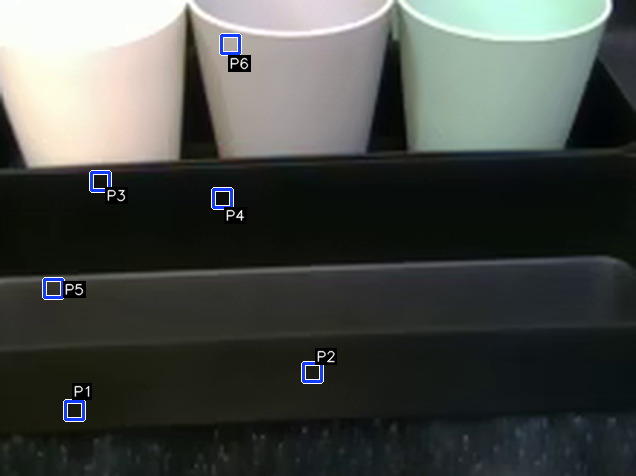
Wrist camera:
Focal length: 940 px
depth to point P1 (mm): 278
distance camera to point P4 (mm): 334
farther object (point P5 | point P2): point P5
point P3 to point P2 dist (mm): 108
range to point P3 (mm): 325
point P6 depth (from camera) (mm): 324
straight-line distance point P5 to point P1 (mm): 75
